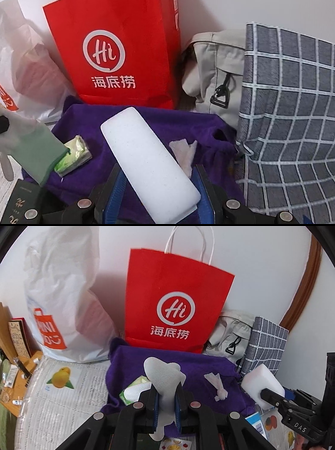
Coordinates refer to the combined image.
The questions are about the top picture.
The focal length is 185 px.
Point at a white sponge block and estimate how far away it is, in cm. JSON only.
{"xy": [152, 166], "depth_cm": 10.0}
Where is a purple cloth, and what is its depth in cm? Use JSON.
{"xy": [101, 158], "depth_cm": 32.5}
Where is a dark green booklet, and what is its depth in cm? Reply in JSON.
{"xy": [18, 209], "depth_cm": 19.5}
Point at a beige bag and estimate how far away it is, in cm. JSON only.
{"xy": [215, 68], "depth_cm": 29.0}
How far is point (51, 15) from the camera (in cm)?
25.9
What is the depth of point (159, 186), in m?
0.093
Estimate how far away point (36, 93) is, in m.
0.341
